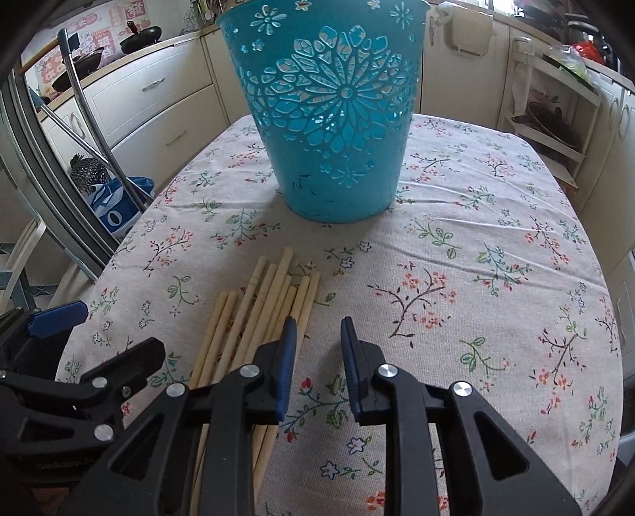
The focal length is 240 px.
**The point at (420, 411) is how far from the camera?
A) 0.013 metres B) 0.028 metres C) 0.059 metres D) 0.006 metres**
C)

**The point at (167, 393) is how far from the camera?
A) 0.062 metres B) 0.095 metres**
A)

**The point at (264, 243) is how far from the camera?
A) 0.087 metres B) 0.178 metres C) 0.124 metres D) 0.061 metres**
B)

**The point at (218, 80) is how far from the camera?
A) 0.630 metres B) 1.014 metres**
B)

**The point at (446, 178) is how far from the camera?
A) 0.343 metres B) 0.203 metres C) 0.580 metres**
B)

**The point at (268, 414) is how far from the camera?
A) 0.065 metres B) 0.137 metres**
A)

